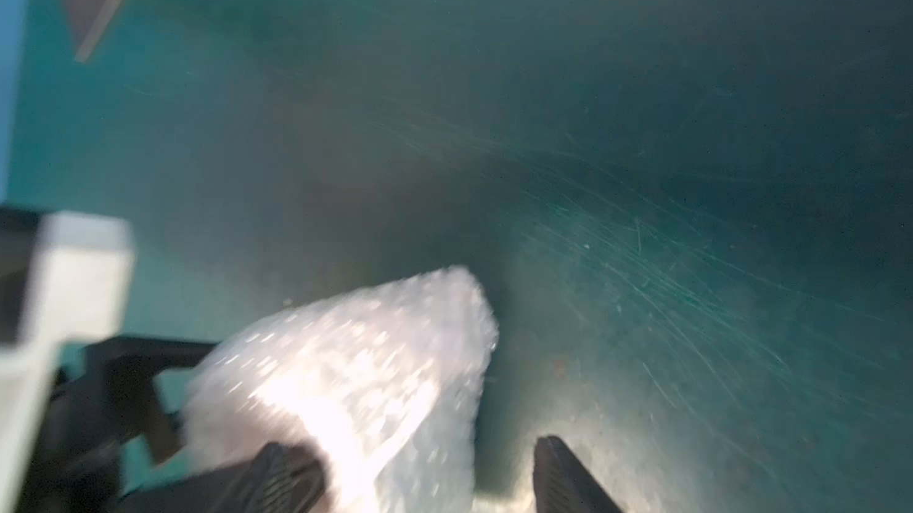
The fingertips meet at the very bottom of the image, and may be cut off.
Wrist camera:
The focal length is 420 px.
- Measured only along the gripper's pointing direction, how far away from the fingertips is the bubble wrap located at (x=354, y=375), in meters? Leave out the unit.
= 0.048
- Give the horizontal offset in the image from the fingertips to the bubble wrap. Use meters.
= left: 0.016
